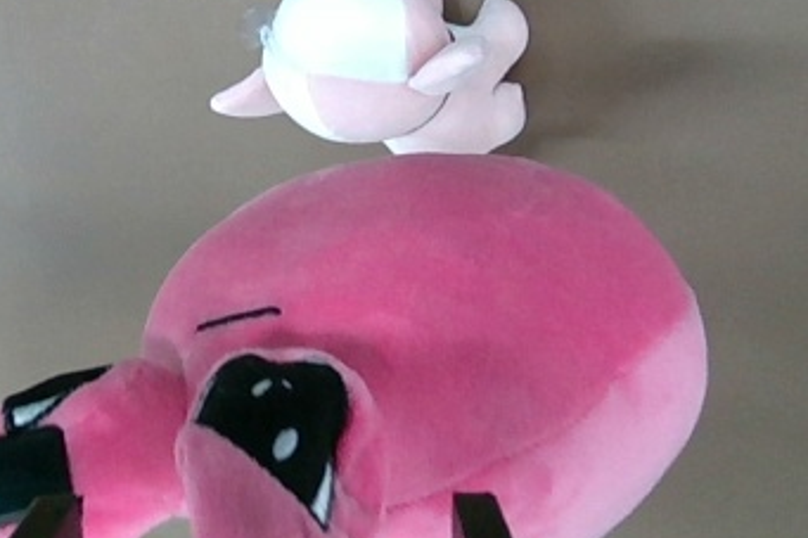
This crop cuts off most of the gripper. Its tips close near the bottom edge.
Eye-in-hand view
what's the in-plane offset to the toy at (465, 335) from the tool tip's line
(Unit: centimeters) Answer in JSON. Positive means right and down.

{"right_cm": 4.3, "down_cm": -2.2}

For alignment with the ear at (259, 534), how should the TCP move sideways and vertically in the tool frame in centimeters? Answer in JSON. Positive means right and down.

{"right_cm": -0.2, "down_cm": 1.1}

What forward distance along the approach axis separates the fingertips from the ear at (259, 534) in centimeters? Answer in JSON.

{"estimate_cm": 2.0}

